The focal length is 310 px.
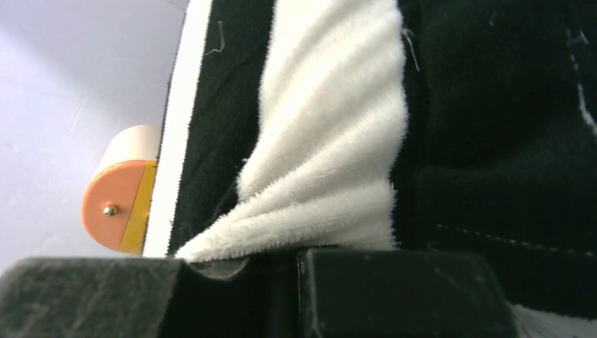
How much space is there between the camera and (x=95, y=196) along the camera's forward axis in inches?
20.65

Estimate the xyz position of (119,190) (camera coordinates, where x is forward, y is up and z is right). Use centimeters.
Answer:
(53.5, -3.2, -31.7)

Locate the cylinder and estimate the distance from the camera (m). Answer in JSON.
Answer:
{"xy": [119, 204], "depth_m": 0.546}

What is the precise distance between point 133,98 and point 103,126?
9.3 centimetres

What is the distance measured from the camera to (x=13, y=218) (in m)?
0.64

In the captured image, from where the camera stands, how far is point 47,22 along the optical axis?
0.63m

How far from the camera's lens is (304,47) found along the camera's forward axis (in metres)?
0.12

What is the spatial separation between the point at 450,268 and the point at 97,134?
0.82 m

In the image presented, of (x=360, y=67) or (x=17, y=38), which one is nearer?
(x=360, y=67)

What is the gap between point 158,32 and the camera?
0.73m

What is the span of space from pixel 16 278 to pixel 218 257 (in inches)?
1.92

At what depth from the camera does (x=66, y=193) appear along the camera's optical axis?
0.68 metres

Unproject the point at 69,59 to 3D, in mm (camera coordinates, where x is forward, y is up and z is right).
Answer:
(653, 244, -498)

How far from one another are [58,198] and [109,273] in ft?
2.69

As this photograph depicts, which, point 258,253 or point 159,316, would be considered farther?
point 258,253

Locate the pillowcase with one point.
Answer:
[331,155]

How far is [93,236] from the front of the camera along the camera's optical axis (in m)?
0.56

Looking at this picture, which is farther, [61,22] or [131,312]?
[61,22]

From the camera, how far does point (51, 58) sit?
2.096 ft
